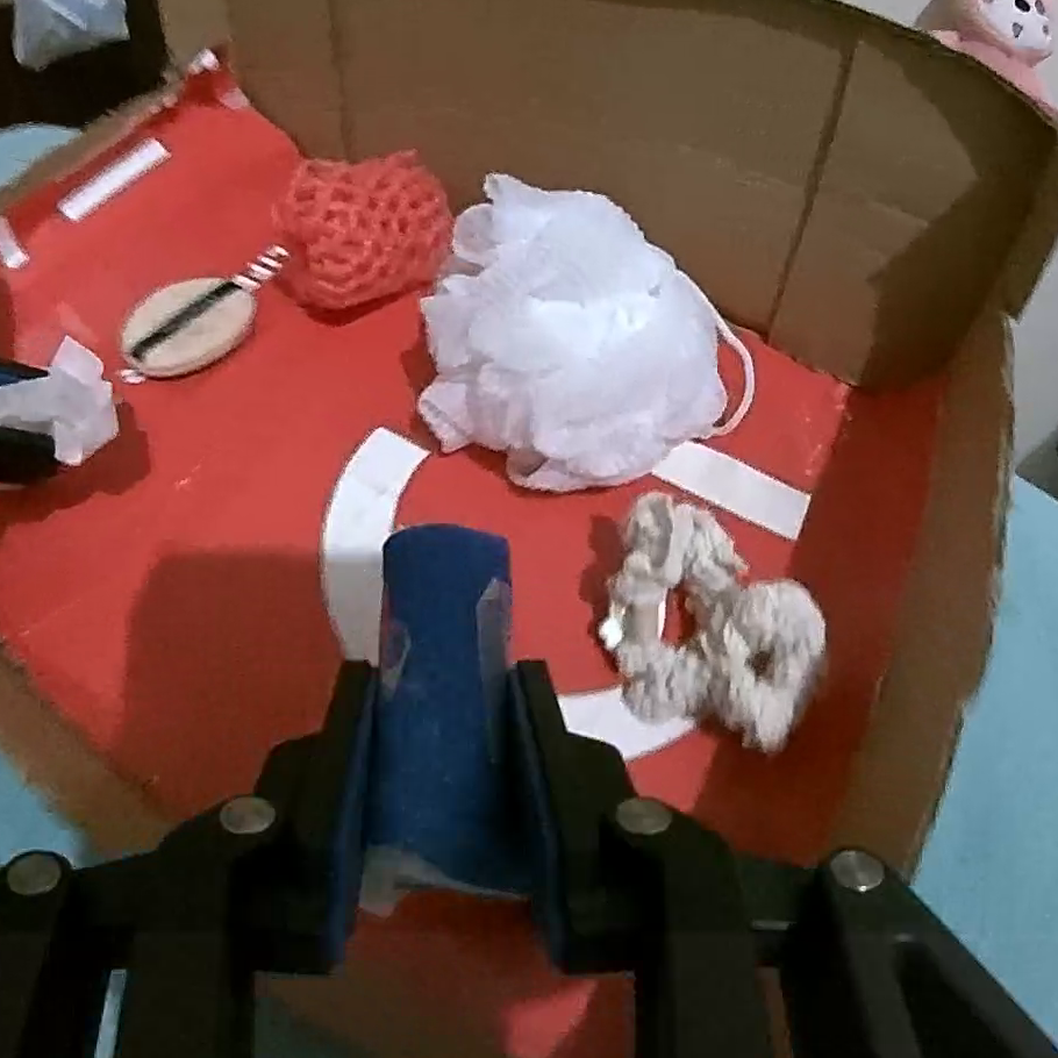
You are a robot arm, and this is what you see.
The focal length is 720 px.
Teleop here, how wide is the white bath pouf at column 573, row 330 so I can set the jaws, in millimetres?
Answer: roughly 86 millimetres
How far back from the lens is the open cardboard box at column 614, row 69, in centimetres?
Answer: roughly 20.8 centimetres
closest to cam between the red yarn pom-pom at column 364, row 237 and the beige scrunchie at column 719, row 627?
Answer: the beige scrunchie
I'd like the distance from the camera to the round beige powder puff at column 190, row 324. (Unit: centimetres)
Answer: roughly 25.2 centimetres
